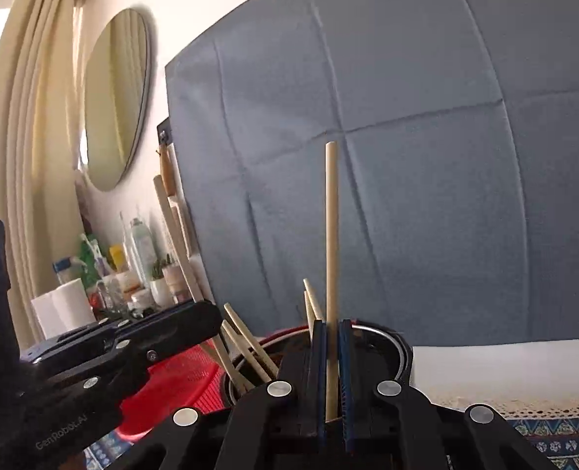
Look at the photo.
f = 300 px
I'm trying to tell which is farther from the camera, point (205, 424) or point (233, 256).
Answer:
Point (233, 256).
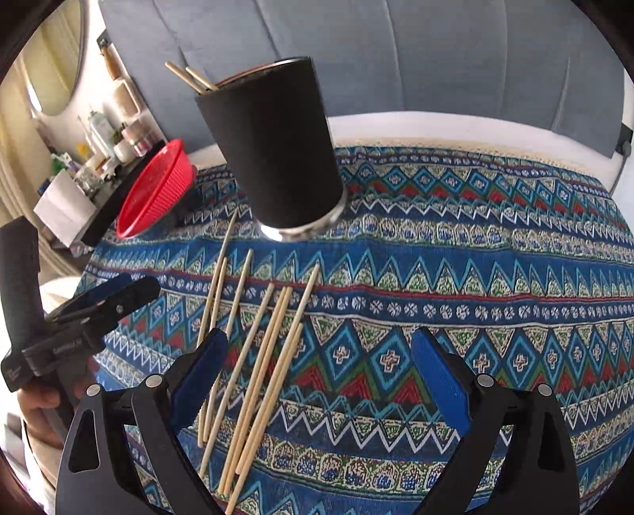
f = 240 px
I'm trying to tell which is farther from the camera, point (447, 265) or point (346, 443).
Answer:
Point (447, 265).
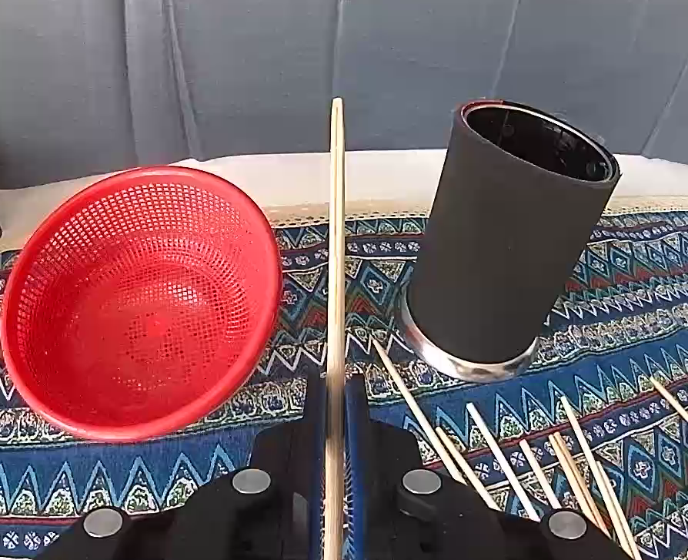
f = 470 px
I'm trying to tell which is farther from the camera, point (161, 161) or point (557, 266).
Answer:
Point (161, 161).
